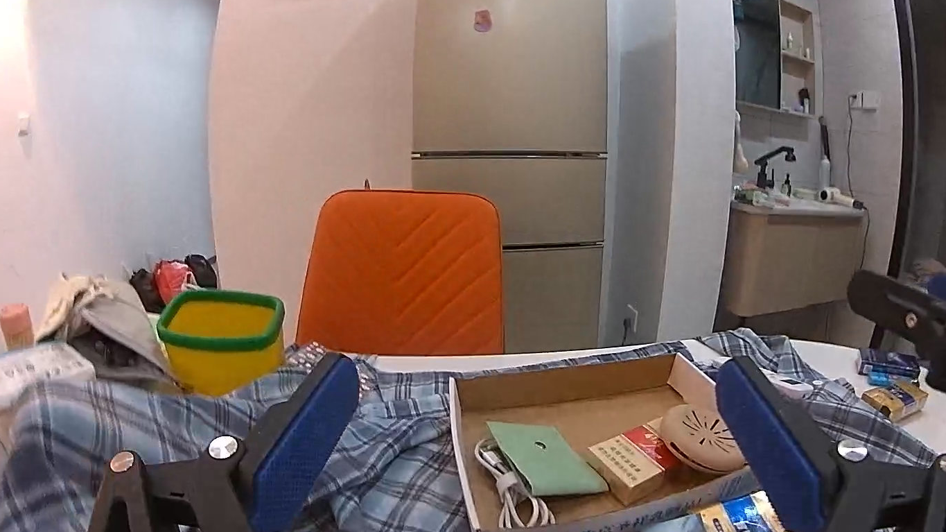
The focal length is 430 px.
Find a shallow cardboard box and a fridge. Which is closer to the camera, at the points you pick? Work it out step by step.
Shallow cardboard box: at (591, 404), depth ~ 39.8 cm
Fridge: at (510, 66), depth ~ 103.2 cm
Depths: 39.8 < 103.2
Answer: shallow cardboard box
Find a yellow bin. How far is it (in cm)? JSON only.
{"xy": [222, 338], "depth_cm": 30.3}
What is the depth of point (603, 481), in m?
0.281
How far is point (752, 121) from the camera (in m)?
1.748
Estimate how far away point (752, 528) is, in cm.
20.7
